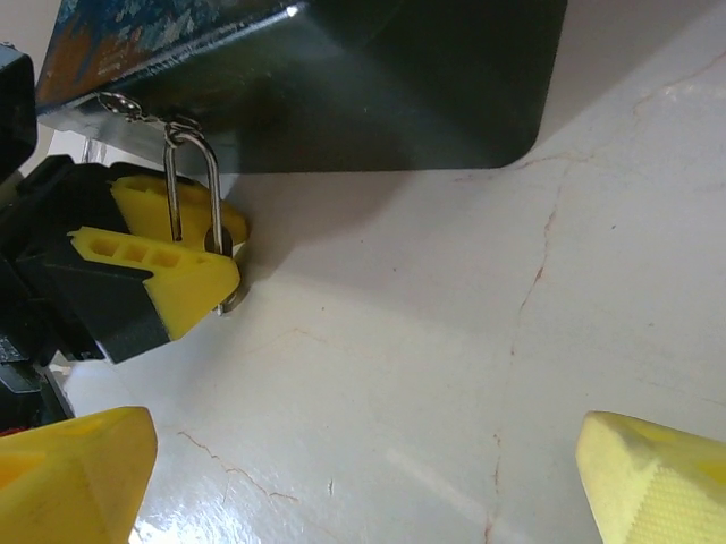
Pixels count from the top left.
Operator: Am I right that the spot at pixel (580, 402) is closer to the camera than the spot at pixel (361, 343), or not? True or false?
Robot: True
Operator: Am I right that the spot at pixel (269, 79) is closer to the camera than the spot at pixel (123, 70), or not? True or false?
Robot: True
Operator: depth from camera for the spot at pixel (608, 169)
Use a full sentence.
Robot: The distance between the lens and the spot at pixel (608, 169) is 11.9 cm.
